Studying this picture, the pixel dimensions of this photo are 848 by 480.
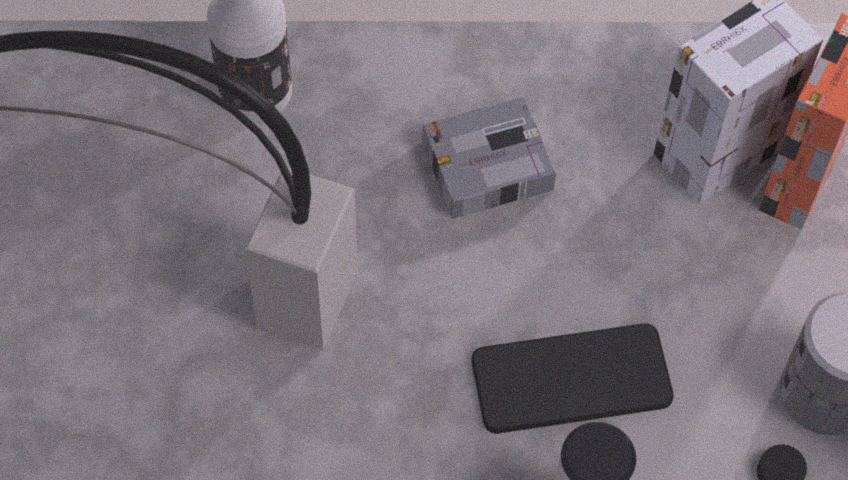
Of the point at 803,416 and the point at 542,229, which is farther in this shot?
the point at 542,229

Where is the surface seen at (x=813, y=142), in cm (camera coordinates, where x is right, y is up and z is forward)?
(30.0, 7.5, 140.2)

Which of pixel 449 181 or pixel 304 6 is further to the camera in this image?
pixel 304 6

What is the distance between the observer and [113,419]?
1.421m

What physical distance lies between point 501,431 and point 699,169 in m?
0.272

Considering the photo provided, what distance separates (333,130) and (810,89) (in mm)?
409

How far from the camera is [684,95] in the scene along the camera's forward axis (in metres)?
1.437

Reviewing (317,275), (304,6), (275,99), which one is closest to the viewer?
(317,275)

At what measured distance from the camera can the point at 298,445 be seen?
4.634ft

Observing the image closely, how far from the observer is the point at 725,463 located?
1.410 metres

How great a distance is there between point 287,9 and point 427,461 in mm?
1137

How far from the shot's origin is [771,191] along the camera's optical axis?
1.484m

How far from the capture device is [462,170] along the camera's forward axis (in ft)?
4.914

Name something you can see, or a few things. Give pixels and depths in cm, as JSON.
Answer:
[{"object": "phone", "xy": [571, 378], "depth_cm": 143.3}]

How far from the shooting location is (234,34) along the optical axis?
145.1 cm

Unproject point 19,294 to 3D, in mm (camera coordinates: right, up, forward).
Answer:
(-327, -44, 1471)

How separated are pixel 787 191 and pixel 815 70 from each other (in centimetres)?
12.8

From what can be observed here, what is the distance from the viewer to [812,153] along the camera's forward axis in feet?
4.639
